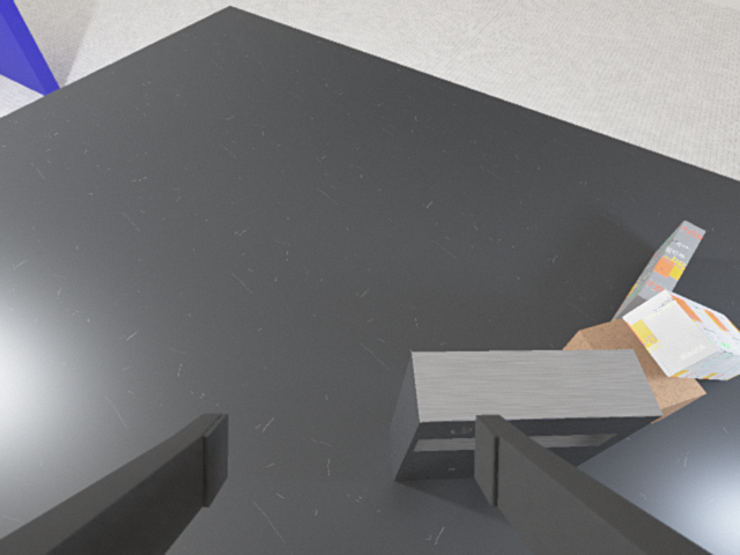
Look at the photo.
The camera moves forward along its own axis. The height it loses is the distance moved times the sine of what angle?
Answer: 53 degrees
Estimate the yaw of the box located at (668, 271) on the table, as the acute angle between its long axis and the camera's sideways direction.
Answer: 48 degrees
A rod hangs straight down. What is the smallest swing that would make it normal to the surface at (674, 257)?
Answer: 0 degrees
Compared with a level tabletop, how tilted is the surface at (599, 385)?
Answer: 0 degrees
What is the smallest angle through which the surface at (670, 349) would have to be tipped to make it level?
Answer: 56 degrees
